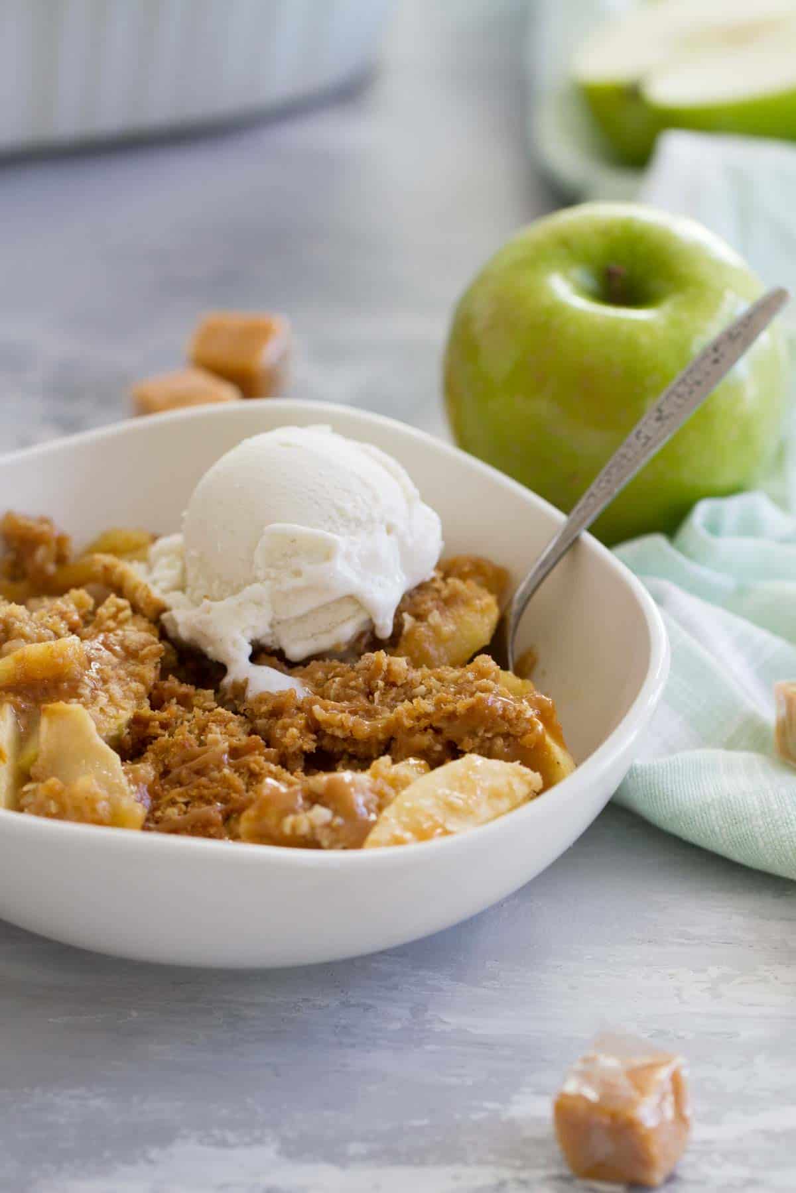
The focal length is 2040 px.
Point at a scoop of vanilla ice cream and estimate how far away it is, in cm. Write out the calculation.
Pixel: (294, 550)
Opposite edges: (165, 614), (415, 488)
Size in pixels = √((415 - 165)² + (614 - 488)²) = 280 px
True size ≈ 5.6 cm
Distance = focal length · true size / size in pixels = 2040 · 5.6 / 280 = 40.8 cm
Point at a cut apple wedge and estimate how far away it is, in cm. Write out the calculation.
Pixel: (454, 799)
Opposite edges: (365, 838), (532, 771)
Size in pixels = √((532 - 365)² + (838 - 771)²) = 180 px
True size ≈ 3.1 cm
Distance = focal length · true size / size in pixels = 2040 · 3.1 / 180 = 35.1 cm
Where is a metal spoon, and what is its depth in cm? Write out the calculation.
Pixel: (640, 453)
Opposite edges: (489, 649), (779, 287)
Size in pixels = √((779 - 489)² + (649 - 287)²) = 464 px
True size ≈ 9.5 cm
Distance = focal length · true size / size in pixels = 2040 · 9.5 / 464 = 41.8 cm
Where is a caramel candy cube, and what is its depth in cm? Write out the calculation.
Pixel: (180, 392)
Opposite edges: (131, 395), (239, 390)
Size in pixels = √((239 - 131)² + (395 - 390)²) = 108 px
True size ≈ 2.7 cm
Distance = focal length · true size / size in pixels = 2040 · 2.7 / 108 = 51.0 cm
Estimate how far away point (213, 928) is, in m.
0.340
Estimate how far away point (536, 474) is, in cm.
47.7
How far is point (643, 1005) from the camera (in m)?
0.365
